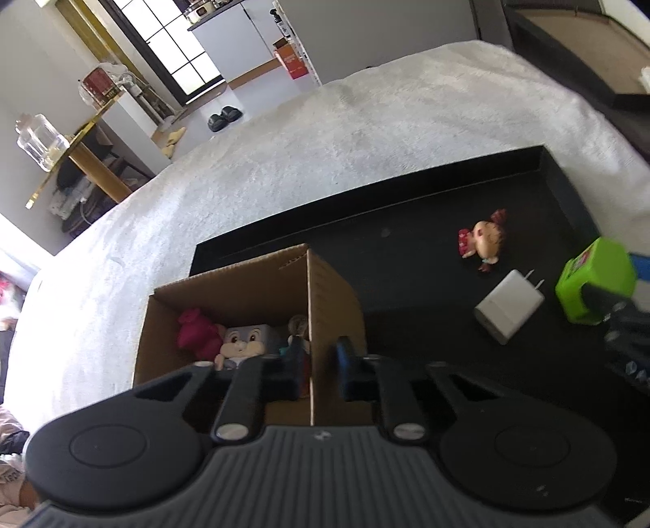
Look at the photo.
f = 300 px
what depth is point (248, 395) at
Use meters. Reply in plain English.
Along the camera's viewing axis, point (248, 395) is 0.075 m out.
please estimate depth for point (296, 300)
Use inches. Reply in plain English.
Point (296, 300) is at a depth of 8.4 in.
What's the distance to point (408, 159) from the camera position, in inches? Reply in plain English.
The z-distance from the camera to point (408, 159) is 12.8 in.
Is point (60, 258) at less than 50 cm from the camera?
No
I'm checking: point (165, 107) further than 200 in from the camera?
No
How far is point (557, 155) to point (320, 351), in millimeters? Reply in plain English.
A straight line from point (557, 155) to point (320, 351) would be 326 mm long.
